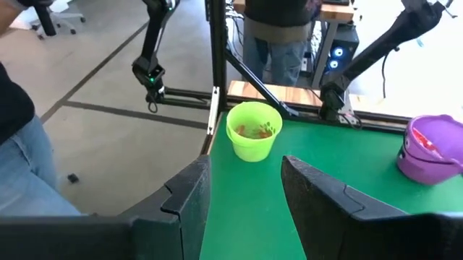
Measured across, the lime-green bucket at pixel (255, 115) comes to 5.6 inches.
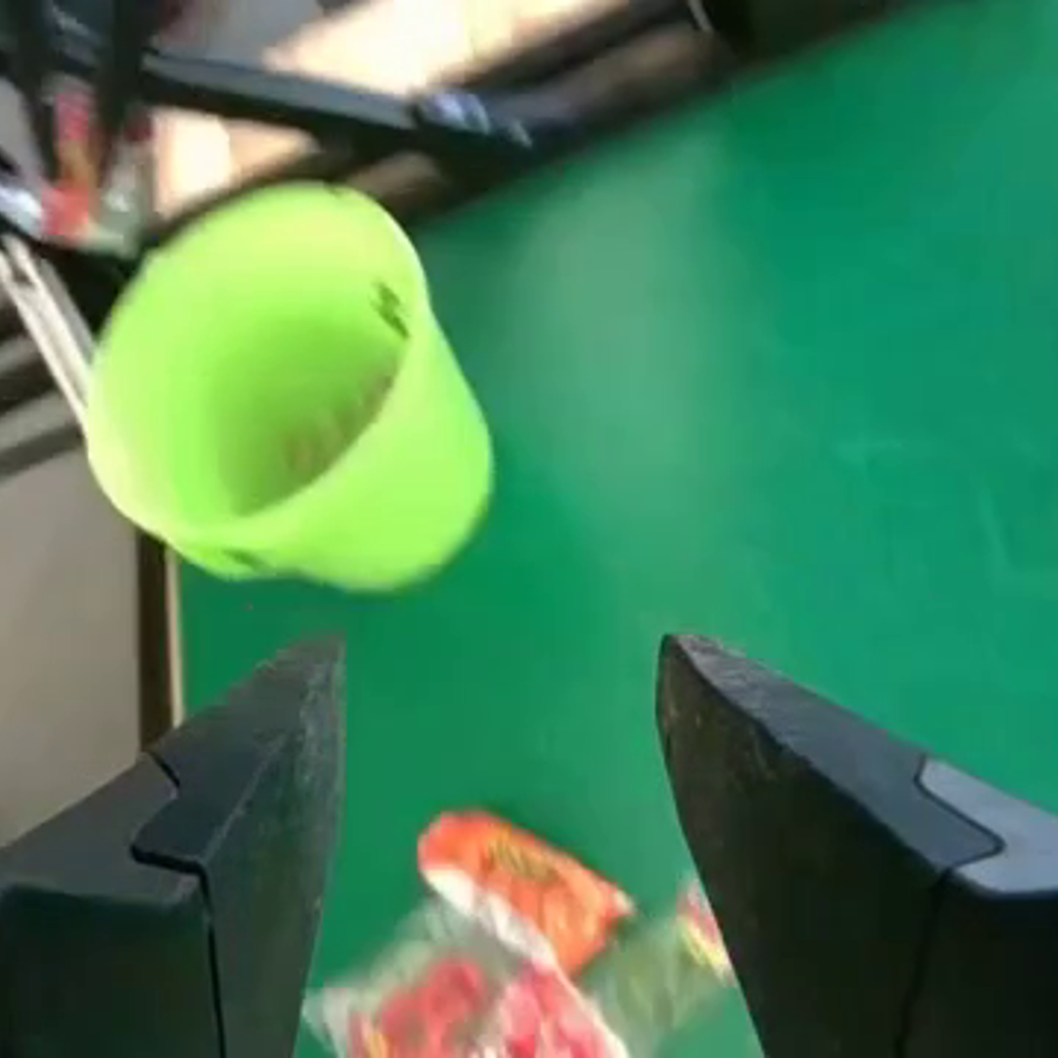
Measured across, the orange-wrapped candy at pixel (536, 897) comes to 1.4 inches.
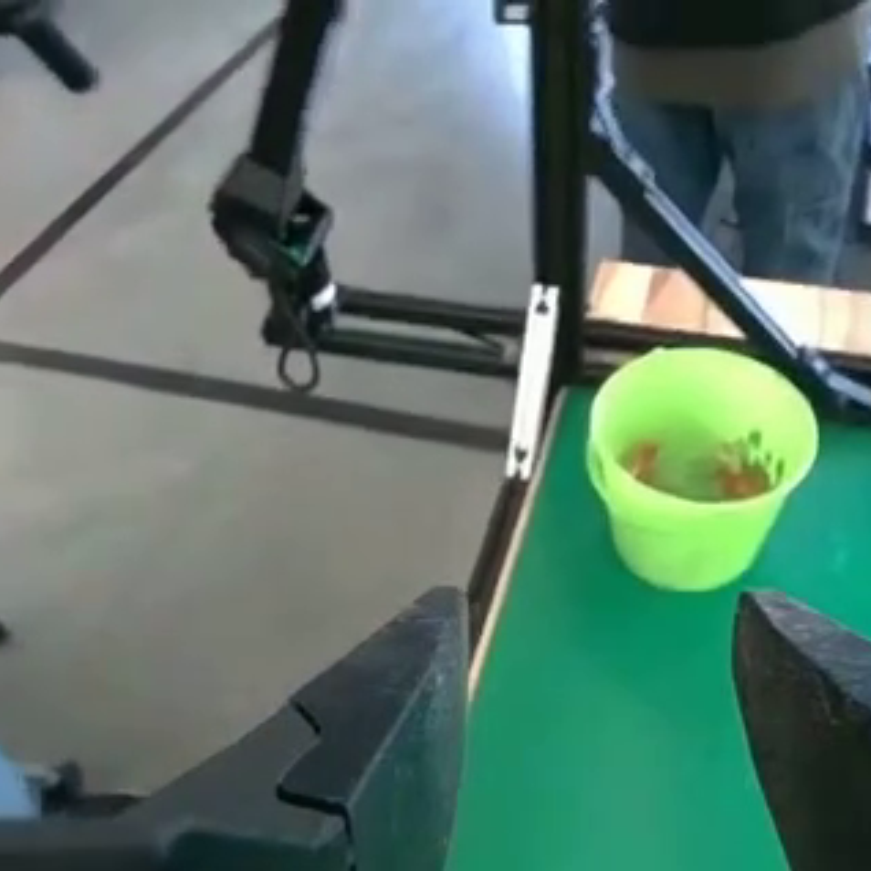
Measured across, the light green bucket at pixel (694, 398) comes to 5.6 inches.
